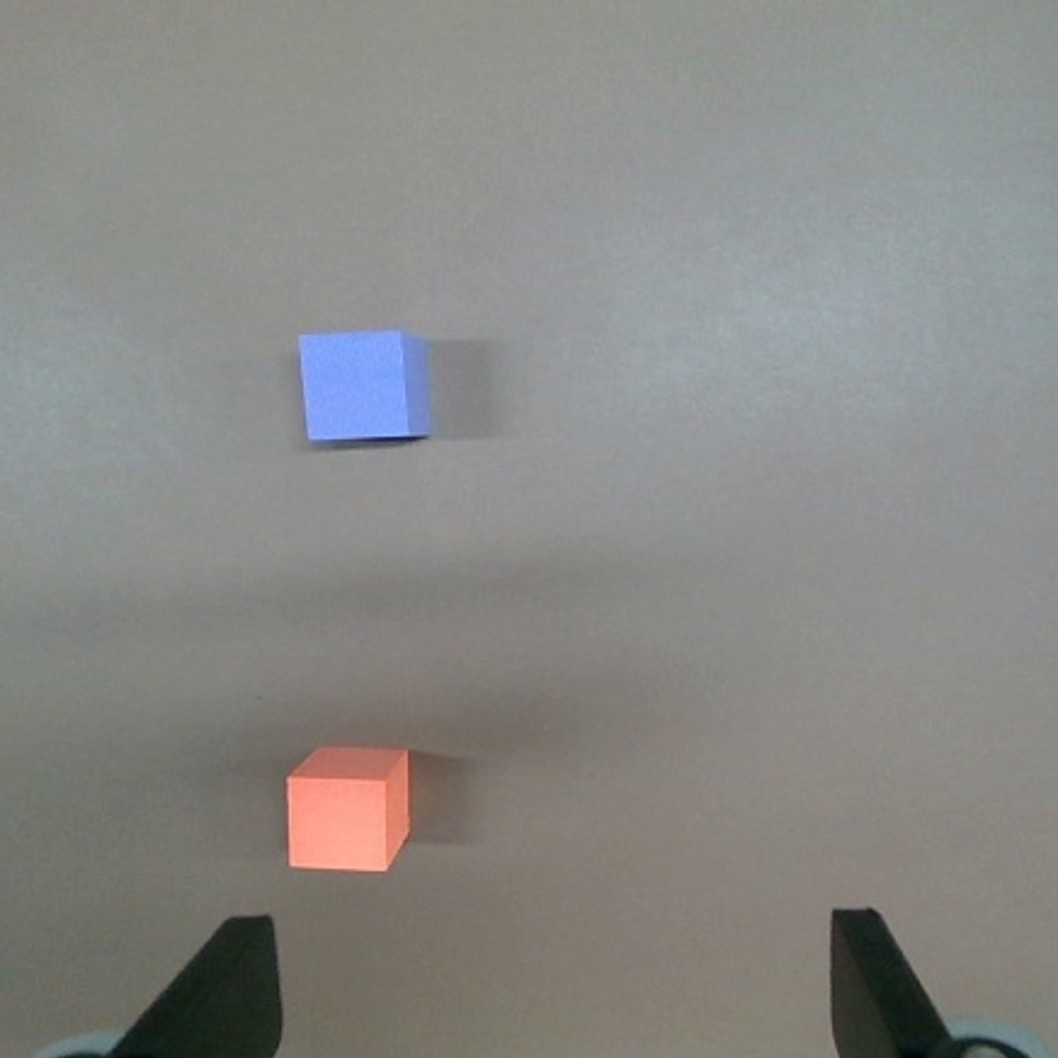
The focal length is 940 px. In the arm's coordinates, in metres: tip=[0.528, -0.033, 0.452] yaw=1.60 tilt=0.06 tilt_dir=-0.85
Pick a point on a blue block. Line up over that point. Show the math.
Blue block: pixel (365, 377)
Going straight down, the gripper lands at: (626, 569)
Gap right in the image ≈ -0.148 m
Gap up in the image ≈ 0.121 m
Image right, in the arm's axes = (cos(yaw), sin(yaw)) = (cos(1.60), sin(1.60)) = (-0.029, 1.000)
Image up, in the arm's axes = (-sin(yaw), cos(yaw)) = (-1.000, -0.029)
Move = gap right × image right + gap up × image up = -0.148 × (-0.029, 1.000) + 0.121 × (-1.000, -0.029) = (-0.117, -0.152) m
Target = tip + move = (0.528, -0.033) + (-0.117, -0.152) = (0.411, -0.185) m
Length of the move = √((-0.117)² + (-0.152)²) = 0.192 m
Lined up to begin with (within 0.02 m)? 0.192 ≥ 0.02, so no
